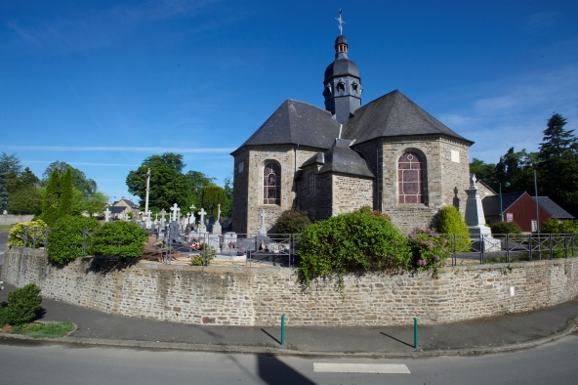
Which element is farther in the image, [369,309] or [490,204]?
[490,204]

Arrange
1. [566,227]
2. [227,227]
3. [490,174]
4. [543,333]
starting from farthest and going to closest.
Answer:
[490,174], [227,227], [566,227], [543,333]

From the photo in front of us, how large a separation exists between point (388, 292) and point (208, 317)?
16.6 feet

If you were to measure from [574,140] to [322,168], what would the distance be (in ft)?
133

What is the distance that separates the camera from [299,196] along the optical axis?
65.1 feet

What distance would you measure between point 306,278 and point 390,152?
453 inches

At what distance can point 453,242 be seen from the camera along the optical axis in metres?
9.51

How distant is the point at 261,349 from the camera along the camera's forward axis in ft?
24.4

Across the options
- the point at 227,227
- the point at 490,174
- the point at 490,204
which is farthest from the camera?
the point at 490,174

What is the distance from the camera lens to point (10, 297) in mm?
8357

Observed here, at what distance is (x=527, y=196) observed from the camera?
3214 centimetres

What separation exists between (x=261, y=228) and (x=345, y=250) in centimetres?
916

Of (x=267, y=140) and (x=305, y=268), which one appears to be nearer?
(x=305, y=268)

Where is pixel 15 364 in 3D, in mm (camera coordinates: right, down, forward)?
(-5417, 3408, 6381)

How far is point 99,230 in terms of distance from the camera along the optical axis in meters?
9.60

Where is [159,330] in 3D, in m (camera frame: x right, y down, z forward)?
(-3.39, 3.62, 8.44)

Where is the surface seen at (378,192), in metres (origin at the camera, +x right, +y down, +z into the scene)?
(5.05, -0.03, 18.17)

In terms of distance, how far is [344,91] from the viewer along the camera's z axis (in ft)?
84.9

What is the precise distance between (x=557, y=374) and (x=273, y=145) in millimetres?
16446

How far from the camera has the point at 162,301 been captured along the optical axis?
363 inches

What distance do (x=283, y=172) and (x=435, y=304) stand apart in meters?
12.6

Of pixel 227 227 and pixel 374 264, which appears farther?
pixel 227 227

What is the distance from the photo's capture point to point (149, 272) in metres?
9.39
